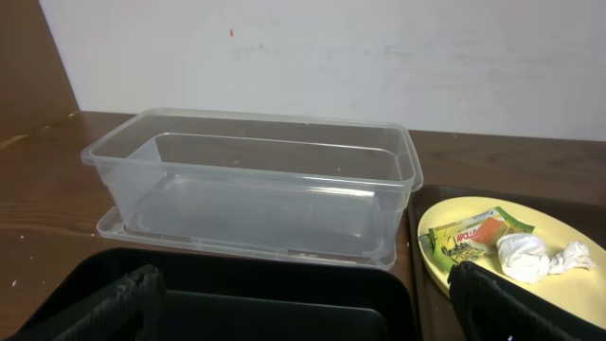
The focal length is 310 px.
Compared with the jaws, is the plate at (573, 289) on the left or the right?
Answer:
right
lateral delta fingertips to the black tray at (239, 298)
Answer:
left: 2 inches
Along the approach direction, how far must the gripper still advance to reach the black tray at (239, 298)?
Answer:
5 inches
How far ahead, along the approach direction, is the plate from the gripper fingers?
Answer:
5 inches
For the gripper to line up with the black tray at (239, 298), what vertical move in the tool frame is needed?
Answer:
down: 6 inches
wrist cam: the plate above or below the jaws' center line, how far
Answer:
down: 6 inches
